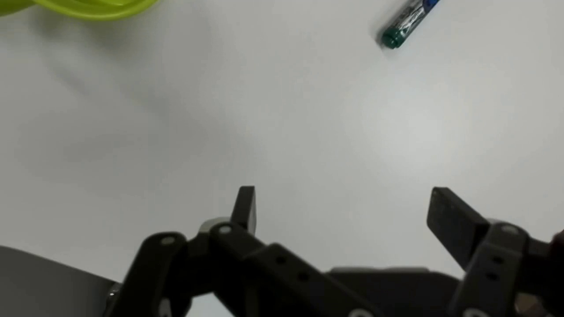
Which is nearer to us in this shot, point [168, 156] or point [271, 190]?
point [168, 156]
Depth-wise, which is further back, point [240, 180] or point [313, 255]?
Point [313, 255] is further away.
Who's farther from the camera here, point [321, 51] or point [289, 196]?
Looks like point [289, 196].
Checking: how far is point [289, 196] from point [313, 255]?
About 3.9 inches.
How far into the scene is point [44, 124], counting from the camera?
Somewhere near 9.8 inches.
